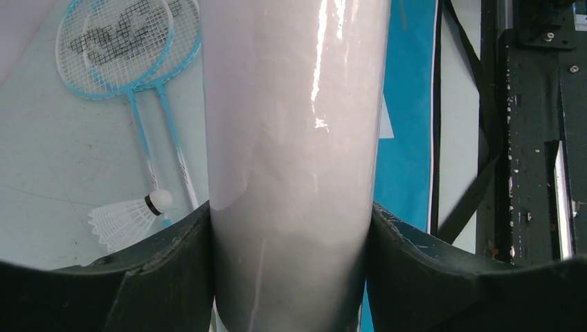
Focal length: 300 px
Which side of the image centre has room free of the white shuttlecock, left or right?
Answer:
Right.
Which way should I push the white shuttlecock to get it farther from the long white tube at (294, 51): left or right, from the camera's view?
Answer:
Left.
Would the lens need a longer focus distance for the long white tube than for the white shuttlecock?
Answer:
No.
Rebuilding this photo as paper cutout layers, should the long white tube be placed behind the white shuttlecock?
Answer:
No.
